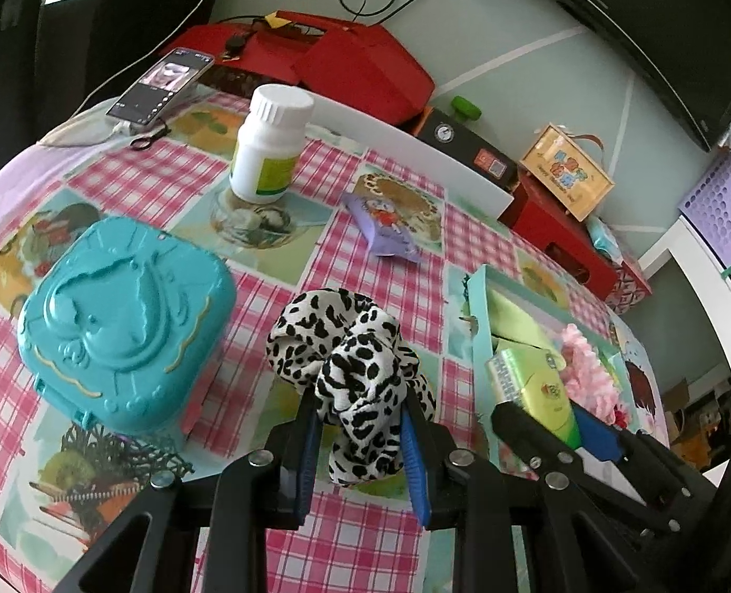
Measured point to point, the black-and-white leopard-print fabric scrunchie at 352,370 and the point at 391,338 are 2.4 centimetres apart.
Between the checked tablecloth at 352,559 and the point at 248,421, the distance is 10.0 centimetres.
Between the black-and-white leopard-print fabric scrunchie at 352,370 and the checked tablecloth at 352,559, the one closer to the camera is the black-and-white leopard-print fabric scrunchie.
